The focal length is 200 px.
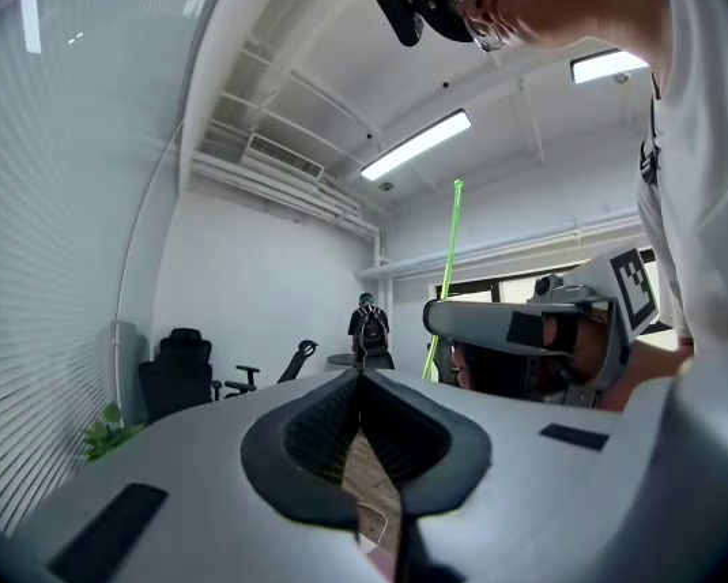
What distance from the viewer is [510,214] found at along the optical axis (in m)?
2.182

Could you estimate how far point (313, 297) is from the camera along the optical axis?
2868mm

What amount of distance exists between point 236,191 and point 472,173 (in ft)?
10.850

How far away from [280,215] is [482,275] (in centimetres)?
294.7

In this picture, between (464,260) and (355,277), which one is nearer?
(464,260)

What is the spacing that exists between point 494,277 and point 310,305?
2.564 metres

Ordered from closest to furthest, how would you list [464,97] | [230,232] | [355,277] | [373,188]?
1. [464,97]
2. [230,232]
3. [373,188]
4. [355,277]

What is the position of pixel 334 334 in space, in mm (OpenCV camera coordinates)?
(-444, 646, 3044)

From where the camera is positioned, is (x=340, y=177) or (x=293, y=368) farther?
(x=340, y=177)

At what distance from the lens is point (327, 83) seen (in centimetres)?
141.7

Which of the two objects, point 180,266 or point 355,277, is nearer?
point 180,266

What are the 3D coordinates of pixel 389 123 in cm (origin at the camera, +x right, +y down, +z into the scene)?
(31.1, -193.0, 189.8)

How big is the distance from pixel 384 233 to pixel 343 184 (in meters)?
1.258

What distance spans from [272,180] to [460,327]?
2.521 meters

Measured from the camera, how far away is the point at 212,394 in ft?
5.454

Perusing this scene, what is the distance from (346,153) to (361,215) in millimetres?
1394

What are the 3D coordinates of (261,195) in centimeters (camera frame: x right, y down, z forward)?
(-124.5, -114.5, 215.4)

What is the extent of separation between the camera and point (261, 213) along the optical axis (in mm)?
2409

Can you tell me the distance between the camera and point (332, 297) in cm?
310.1

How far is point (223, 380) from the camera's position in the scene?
193.3 centimetres

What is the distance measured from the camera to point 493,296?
2.597m

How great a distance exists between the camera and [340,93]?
153.3cm

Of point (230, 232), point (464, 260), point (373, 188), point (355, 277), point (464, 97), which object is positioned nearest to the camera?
point (464, 97)
